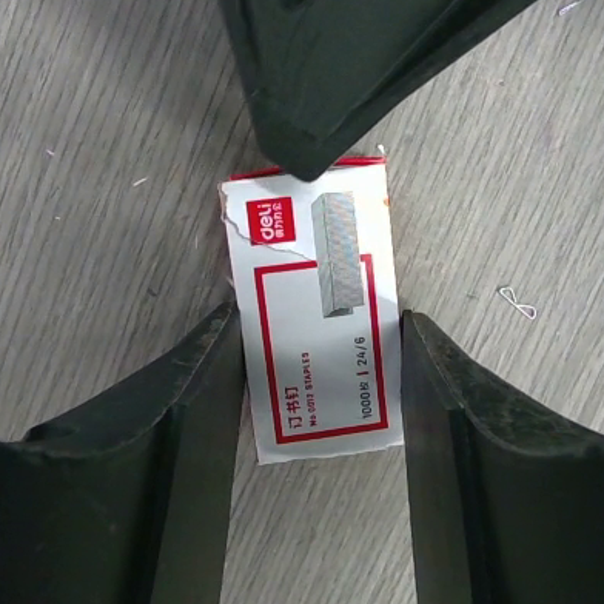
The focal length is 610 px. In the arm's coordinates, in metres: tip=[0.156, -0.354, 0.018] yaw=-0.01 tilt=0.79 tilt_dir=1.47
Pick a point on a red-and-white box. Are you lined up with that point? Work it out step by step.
Red-and-white box: at (308, 244)
Going straight down, the gripper lands at: (319, 318)
Gap right in the image ≈ -0.003 m
Gap up in the image ≈ 0.019 m
Image right, in the arm's axes = (cos(yaw), sin(yaw)) = (cos(-0.01), sin(-0.01)) = (1.000, -0.010)
Image up, in the arm's axes = (-sin(yaw), cos(yaw)) = (0.010, 1.000)
Move = gap right × image right + gap up × image up = -0.003 × (1.000, -0.010) + 0.019 × (0.010, 1.000) = (-0.003, 0.019) m
Target = tip + move = (0.156, -0.354) + (-0.003, 0.019) = (0.153, -0.335) m
Distance to move = √((-0.003)² + 0.019²) = 0.019 m
Lined up (within 0.02 m)? 0.019 < 0.02, so yes
